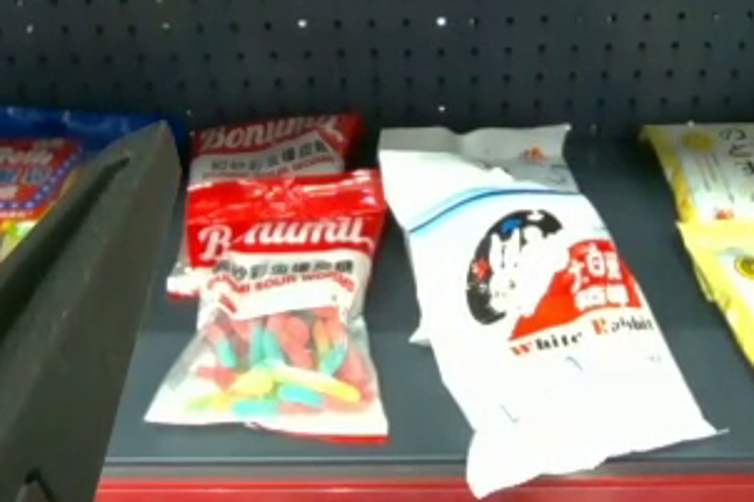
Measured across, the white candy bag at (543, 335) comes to 12.3 cm.
